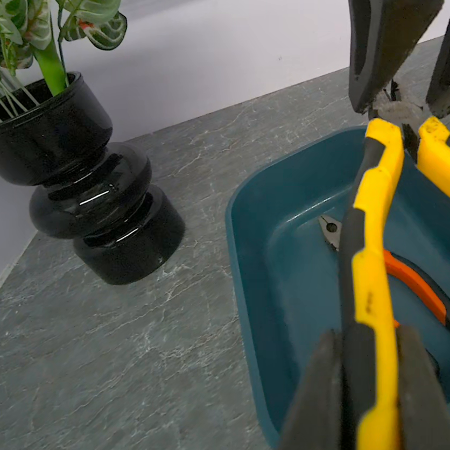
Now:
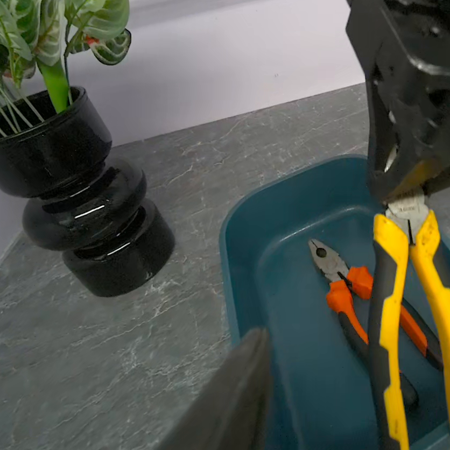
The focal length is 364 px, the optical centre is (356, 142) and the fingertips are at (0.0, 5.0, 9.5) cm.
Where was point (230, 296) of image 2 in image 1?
[237, 275]
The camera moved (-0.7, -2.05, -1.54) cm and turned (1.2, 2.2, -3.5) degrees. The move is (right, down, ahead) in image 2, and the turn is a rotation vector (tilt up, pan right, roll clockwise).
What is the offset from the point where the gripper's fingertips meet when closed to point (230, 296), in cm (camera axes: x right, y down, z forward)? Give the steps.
Match in image 1: (237, 275)
Lens distortion: small, but non-square pixels can throw off triangulation
Depth by eye ≈ 26.9 cm
Right of the camera ≈ -9.4 cm
Down from the camera ≈ 10.7 cm
From the fingertips = (right, down, depth) − fingertips = (-9.4, 10.7, 26.9) − (0.0, 5.0, 9.5) = (-9.4, 5.7, 17.4) cm
Is that point where the fingertips would close? no
